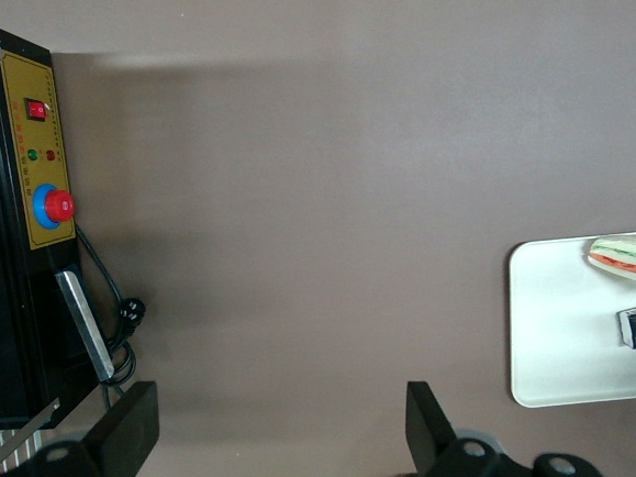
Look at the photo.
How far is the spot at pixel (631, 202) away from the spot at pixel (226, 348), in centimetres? 60.1 cm
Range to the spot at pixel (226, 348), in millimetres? 605 mm
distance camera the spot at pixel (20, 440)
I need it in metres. 0.438 m
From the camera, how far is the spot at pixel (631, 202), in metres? 0.580 m
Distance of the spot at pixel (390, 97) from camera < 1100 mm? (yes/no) yes
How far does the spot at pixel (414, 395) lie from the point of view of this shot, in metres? 0.125 m
